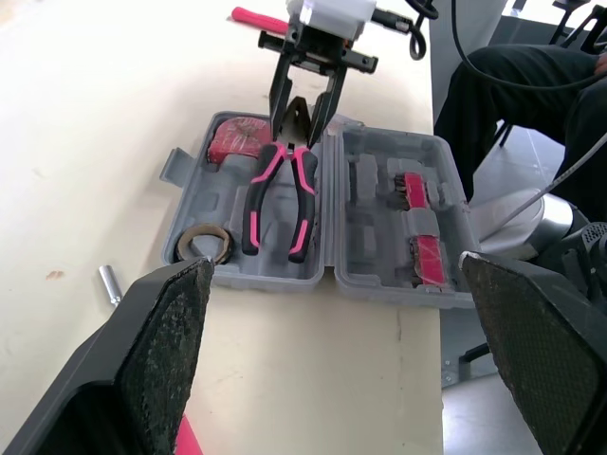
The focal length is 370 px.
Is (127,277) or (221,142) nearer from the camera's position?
(127,277)

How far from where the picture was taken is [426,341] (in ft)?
0.87

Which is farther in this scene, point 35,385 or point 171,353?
point 35,385

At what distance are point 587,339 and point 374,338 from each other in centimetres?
21.3

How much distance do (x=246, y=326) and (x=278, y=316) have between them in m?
0.02

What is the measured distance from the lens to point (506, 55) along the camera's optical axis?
95.0cm

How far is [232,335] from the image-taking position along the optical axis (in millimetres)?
258

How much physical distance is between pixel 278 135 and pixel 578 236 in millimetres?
350

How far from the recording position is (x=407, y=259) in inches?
11.52

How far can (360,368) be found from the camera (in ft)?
0.82

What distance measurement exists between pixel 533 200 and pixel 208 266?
451 mm

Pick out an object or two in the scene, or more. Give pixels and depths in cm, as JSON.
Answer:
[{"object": "red tape measure", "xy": [236, 139], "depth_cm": 34.9}]

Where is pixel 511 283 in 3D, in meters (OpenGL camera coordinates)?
(0.044, -0.011, -0.081)

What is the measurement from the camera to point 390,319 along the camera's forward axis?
0.27 m

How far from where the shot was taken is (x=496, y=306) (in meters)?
0.09

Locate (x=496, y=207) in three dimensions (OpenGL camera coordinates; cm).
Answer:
(24.5, 3.0, -48.7)

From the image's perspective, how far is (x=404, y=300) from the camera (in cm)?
27.4

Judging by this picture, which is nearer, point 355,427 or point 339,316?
point 355,427
